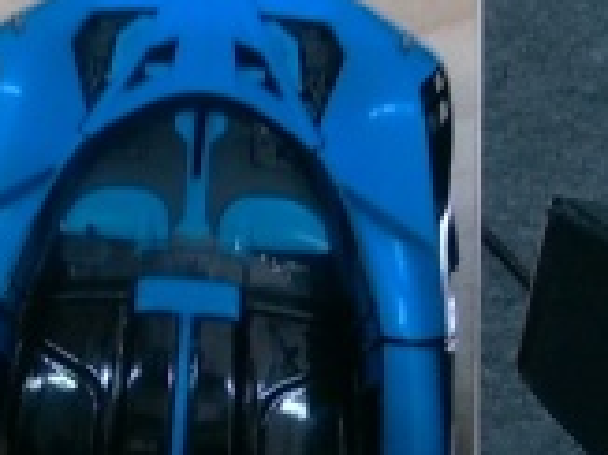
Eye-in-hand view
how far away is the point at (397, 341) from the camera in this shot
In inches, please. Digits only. 3.3
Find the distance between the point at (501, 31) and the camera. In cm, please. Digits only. 87.6
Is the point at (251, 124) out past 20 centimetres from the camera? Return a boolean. false
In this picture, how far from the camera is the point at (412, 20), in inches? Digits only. 5.8
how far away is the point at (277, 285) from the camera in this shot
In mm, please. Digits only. 83
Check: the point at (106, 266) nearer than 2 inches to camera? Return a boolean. false
